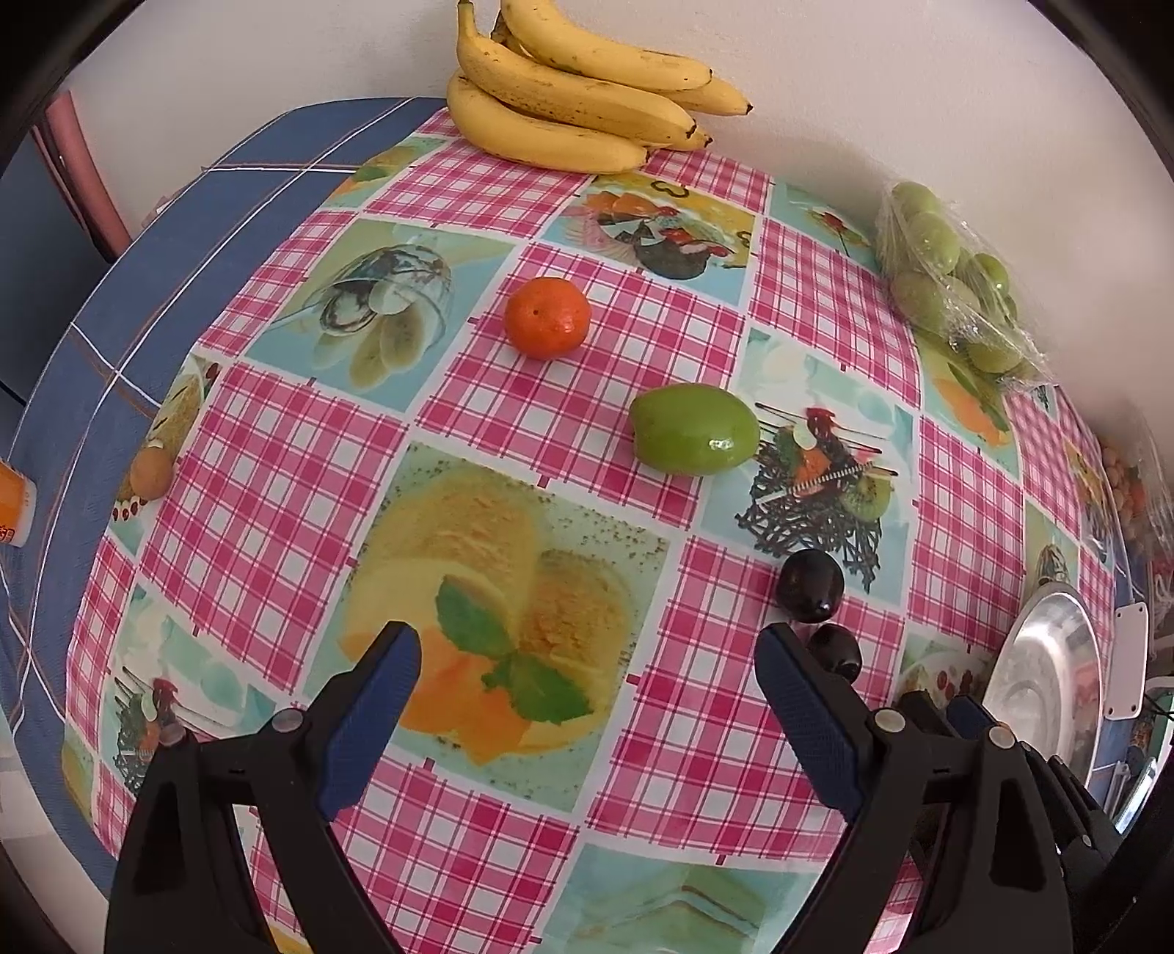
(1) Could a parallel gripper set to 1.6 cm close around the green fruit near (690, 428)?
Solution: Nope.
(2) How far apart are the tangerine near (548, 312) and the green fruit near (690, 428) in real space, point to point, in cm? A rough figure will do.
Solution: 7 cm.
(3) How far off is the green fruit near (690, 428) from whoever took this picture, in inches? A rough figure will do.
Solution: 6 in.
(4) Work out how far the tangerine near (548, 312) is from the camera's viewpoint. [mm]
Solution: 173 mm.
